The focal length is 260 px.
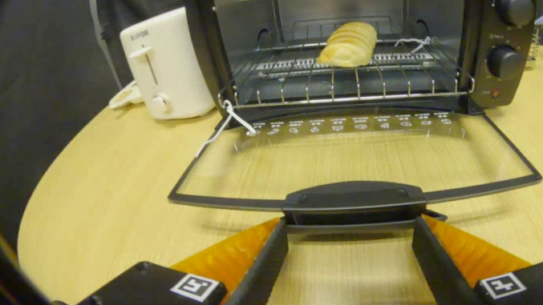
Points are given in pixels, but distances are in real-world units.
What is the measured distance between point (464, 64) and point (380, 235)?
0.188m

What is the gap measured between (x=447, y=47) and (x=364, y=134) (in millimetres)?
144

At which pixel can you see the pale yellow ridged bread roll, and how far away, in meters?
[349,44], 0.197 meters

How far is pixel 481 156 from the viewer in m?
0.162

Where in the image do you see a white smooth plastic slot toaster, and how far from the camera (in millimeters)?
(164,62), 276 millimeters

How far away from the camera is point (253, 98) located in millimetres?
268

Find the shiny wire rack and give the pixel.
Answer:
[312,78]

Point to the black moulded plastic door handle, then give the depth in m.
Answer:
(354,202), 0.140 m

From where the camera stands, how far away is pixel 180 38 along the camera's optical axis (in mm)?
258

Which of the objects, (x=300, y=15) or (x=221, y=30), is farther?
(x=300, y=15)

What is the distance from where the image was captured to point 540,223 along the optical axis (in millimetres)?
106

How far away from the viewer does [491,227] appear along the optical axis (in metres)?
0.126

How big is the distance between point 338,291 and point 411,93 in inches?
8.06

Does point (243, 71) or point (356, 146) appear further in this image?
point (243, 71)

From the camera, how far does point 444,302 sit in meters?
0.073

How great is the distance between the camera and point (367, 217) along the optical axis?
0.139 m

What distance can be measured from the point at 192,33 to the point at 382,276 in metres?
0.264

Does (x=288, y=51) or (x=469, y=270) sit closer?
(x=469, y=270)

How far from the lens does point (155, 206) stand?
0.234 metres

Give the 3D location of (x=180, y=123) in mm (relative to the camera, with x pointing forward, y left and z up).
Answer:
(346, 128, 41)

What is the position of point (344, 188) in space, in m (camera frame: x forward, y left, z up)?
(0.154, -0.043, -0.026)
